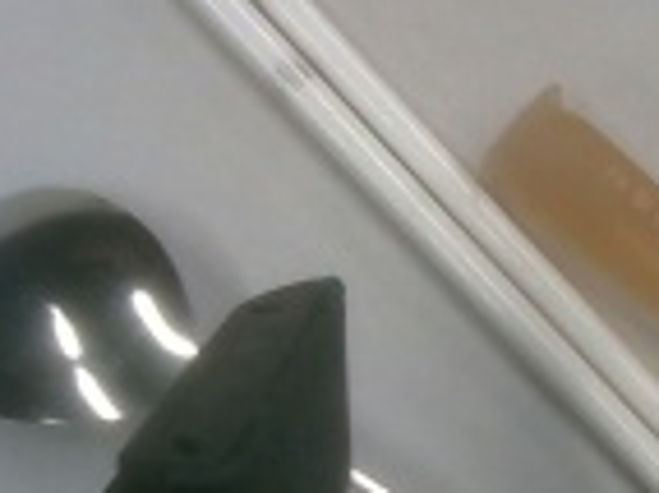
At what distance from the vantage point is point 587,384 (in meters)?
0.161

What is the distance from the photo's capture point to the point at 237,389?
8.0 centimetres

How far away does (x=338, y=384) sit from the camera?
98 millimetres

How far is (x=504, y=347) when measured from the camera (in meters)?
0.165

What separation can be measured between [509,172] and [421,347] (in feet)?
0.107

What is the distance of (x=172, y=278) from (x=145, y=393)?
0.065ft

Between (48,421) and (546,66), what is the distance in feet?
0.333

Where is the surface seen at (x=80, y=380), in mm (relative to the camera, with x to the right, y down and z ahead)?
(-35, 20, 155)

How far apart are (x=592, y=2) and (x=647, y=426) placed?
79 millimetres

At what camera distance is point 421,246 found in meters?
0.171

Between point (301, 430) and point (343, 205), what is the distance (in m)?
0.092

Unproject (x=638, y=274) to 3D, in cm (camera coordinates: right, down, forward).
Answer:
(5.0, 0.4, 15.5)

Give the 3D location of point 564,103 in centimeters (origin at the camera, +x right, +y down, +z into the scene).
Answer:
(4.2, -2.6, 17.7)

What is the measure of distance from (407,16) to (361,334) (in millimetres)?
59

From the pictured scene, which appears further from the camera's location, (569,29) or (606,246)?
(569,29)

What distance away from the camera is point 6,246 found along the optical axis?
6.61 inches

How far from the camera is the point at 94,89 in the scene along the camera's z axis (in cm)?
18.4

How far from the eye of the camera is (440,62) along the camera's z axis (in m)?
0.181

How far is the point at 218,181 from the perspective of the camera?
177 millimetres

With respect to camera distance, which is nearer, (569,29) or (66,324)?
(66,324)
